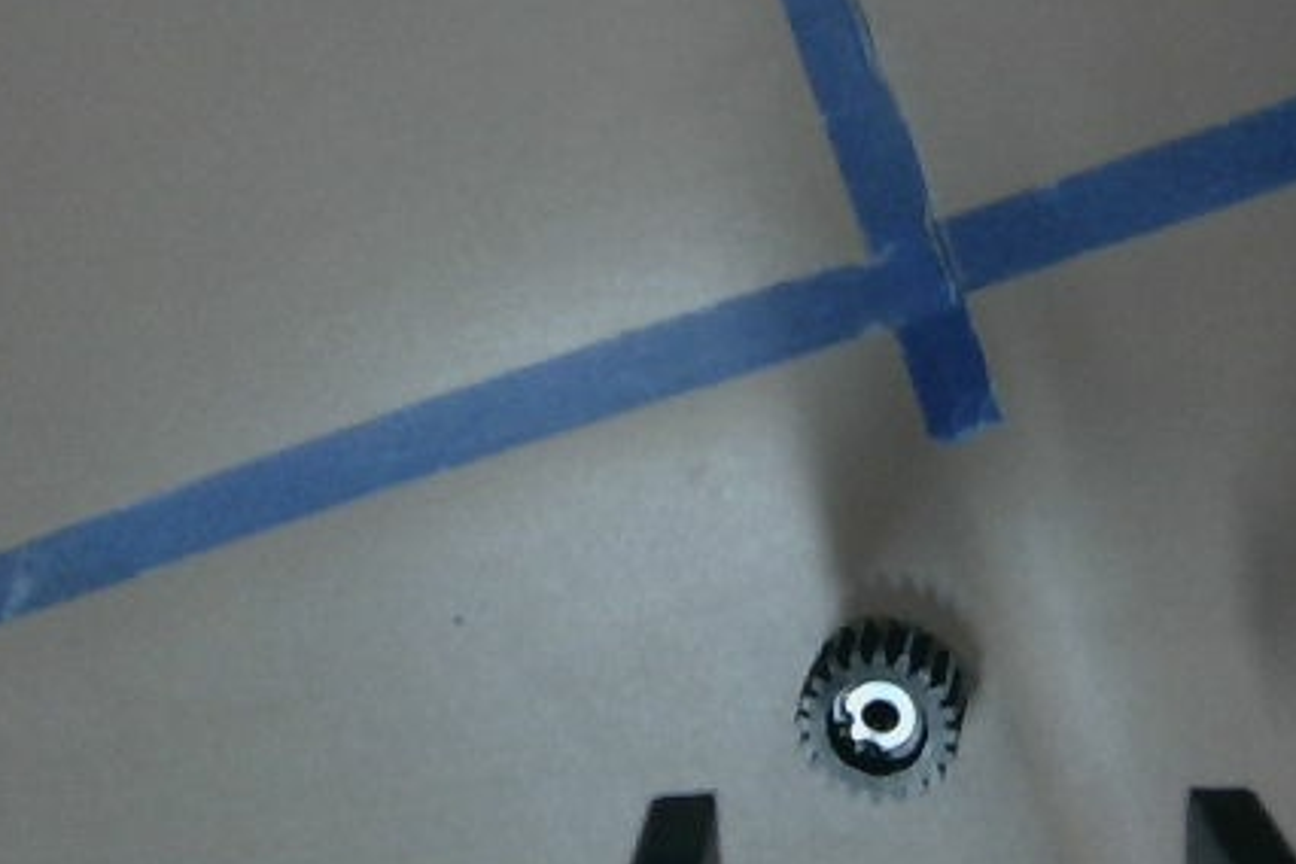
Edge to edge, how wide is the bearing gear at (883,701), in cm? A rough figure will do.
2 cm.
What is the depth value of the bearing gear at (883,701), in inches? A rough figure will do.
7 in.
